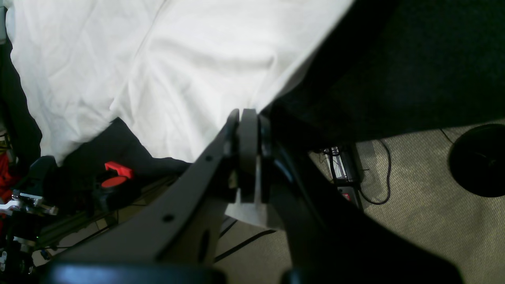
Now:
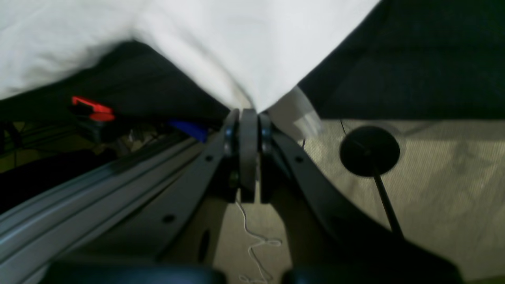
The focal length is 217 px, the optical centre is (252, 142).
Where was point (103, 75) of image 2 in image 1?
[118, 137]
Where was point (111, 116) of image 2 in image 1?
[123, 179]
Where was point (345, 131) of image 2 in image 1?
[451, 139]
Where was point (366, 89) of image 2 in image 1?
[433, 62]
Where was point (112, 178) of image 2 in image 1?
hidden
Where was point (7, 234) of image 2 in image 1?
out of view
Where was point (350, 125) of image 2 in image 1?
[454, 130]
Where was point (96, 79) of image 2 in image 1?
[116, 143]
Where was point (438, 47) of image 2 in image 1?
out of view
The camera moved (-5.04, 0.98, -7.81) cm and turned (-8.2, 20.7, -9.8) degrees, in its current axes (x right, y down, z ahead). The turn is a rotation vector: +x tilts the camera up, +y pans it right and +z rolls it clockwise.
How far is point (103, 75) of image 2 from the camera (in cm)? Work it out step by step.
Same point in image 1: (118, 137)
Lens distortion: small
With the camera's turn undone = (118, 137) rotated by (8.2, -20.7, 9.8) degrees = (-28, 56)
Parallax in x = -28 - 103 = -131 px
Pixels from centre = -28 - 252 = -280 px
Depth = (focal length * move right - pixels from centre * move ahead) / parallax = (217 * (-5.04) - (-280) * (-7.81)) / (-131) = (-1093.68 - 2186.8) / (-131) = -3280.48 / (-131) = 25.0 cm
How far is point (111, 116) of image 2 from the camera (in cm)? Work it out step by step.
Same point in image 1: (123, 179)
Lens distortion: small
With the camera's turn undone = (123, 179) rotated by (8.2, -20.7, 9.8) degrees = (-22, 116)
Parallax in x = -22 - 111 = -133 px
Pixels from centre = -22 - 252 = -274 px
Depth = (focal length * move right - pixels from centre * move ahead) / parallax = (217 * (-5.04) - (-274) * (-7.81)) / (-133) = (-1093.68 - 2139.94) / (-133) = -3233.62 / (-133) = 24.3 cm
